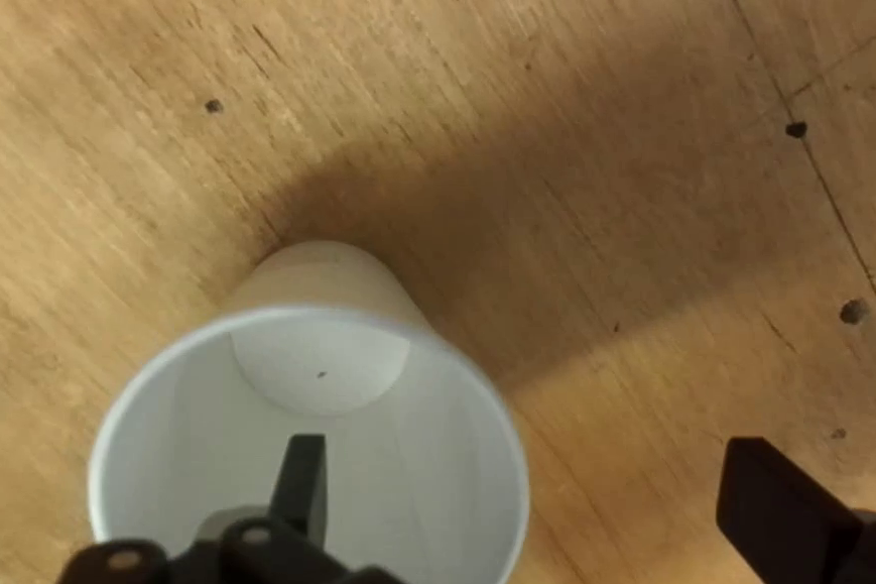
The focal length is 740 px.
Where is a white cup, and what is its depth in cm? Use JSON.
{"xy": [354, 421], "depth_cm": 24.9}
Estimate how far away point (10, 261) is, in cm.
23.3
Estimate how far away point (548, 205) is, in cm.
23.4
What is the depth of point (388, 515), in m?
0.20
